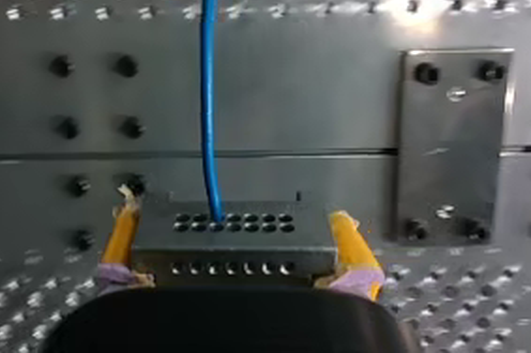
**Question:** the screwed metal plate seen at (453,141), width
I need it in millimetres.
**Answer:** Approximately 50mm.

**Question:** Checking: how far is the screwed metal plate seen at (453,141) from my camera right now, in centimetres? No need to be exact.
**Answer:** Approximately 27cm.

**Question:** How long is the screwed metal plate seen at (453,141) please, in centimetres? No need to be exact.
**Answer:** Approximately 10cm.

